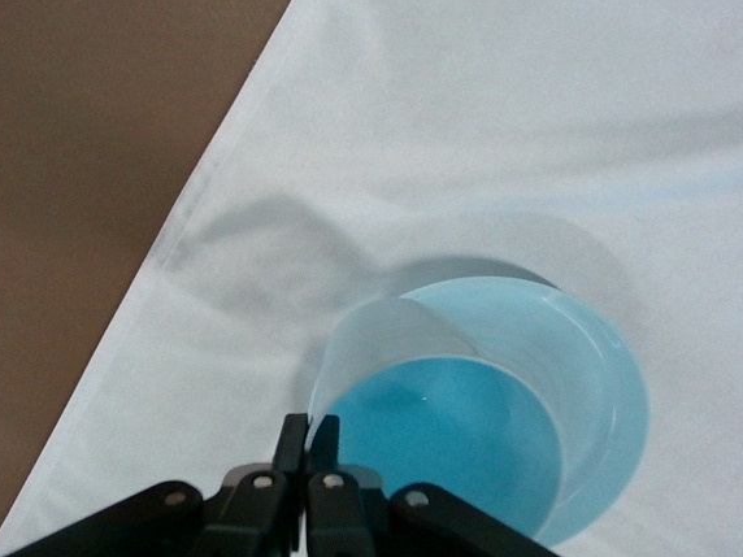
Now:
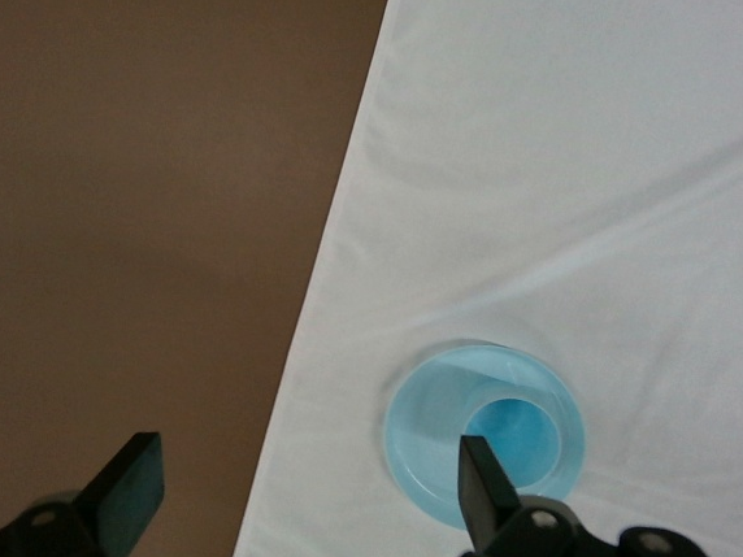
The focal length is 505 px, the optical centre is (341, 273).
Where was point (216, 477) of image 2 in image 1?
[1, 377]
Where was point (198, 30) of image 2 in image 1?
out of view
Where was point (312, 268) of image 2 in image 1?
[261, 40]
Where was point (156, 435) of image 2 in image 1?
on the gripper
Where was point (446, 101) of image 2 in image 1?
out of view
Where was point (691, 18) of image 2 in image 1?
out of view
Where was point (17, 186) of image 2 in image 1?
out of view
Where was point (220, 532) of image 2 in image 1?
out of view
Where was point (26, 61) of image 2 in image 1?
out of view
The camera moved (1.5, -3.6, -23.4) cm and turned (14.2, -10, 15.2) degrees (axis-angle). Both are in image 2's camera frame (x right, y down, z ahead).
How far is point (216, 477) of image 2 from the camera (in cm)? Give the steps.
Match in image 1: (1, 377)
Lens distortion: small
Corrected for the turn = (1, 377) rotated by (-14.2, 10, -15.2) degrees = (143, 578)
Parallax in y = 578 − 477 = 101 px
Pixels from centre = 578 − 273 = 305 px
Depth = (focal length × move down − pixels from centre × move ahead) ÷ parallax = (505 × (-3.6) − 305 × (-23.4)) ÷ 101 = (-1818 − (-7137)) ÷ 101 = 5319 ÷ 101 = 52.7 cm
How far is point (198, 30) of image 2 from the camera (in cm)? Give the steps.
Match in image 1: out of view, so can't triangulate
Depth by eye ≈ 49.3 cm
